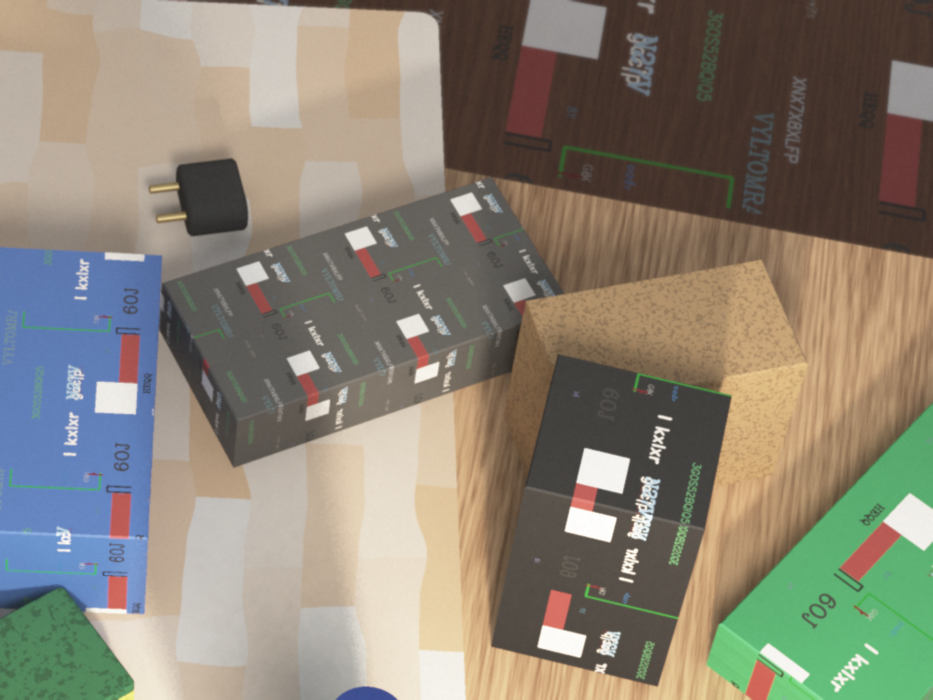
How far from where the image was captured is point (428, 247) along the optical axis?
1.526 m

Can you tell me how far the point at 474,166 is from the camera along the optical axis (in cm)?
265.4

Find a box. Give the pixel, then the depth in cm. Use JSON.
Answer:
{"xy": [610, 519], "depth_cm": 134.4}

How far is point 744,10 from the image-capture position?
2.795 meters

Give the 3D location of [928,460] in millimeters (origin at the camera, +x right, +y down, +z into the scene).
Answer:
(217, 52, 1485)

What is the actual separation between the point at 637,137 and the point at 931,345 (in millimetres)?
1136

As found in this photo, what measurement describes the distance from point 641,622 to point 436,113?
34.7 cm

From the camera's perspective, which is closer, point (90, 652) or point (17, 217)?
point (90, 652)

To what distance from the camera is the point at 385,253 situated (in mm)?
1521

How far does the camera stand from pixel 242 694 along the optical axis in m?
1.413

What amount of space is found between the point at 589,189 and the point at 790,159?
180 mm

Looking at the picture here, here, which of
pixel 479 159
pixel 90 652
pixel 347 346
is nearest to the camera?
pixel 90 652

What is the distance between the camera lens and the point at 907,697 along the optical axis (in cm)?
140.6

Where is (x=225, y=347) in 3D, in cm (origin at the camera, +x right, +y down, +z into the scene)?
(-11.3, -0.1, 147.7)

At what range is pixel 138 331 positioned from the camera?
1.448 m

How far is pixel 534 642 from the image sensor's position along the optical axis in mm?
1431

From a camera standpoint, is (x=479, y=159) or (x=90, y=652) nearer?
(x=90, y=652)

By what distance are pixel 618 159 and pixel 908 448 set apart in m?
1.208
